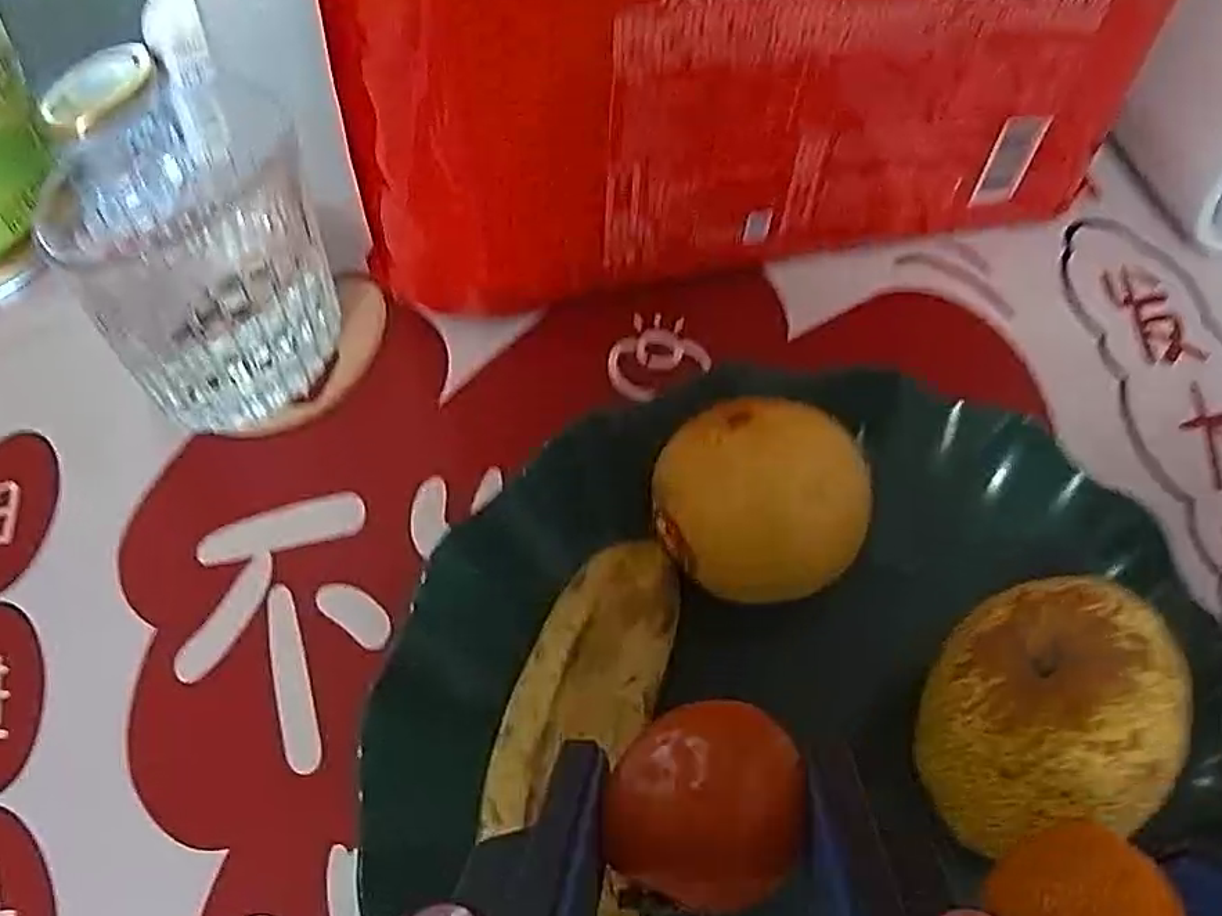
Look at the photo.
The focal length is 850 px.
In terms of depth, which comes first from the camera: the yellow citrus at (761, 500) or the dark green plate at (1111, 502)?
The yellow citrus.

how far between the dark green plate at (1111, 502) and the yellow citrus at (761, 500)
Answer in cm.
11.2 cm.

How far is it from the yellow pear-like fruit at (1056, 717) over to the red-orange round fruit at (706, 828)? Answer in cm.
9.3 cm.

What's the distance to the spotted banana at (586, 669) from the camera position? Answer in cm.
18.2 cm.

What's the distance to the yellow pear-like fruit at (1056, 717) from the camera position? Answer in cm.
16.2 cm.

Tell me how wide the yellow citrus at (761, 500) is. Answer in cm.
5.2 cm.

